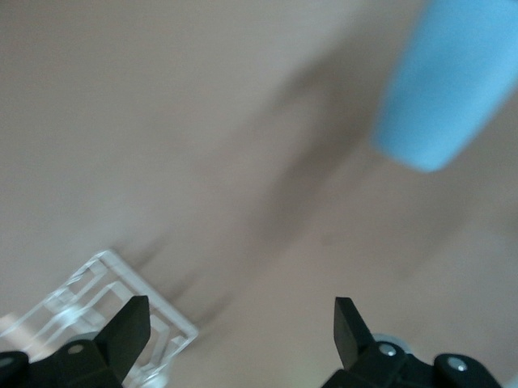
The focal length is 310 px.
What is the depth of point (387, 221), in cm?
59.1
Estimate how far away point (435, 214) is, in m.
0.598
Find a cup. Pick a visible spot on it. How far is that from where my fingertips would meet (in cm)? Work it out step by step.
Where the fingertips would meet: at (241, 315), depth ≈ 16.4 cm
Cup: at (449, 89), depth ≈ 20.9 cm
Ahead = object depth − fingertip depth = 20.9 − 16.4 = 4.5 cm
Right of the fingertips ≈ 13.7 cm
Down from the fingertips ≈ -13.5 cm
Straight-line distance = √(ahead² + right² + down²) = √(4.5² + 13.7² + (-13.5)²) = 19.8 cm
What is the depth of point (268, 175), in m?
0.561
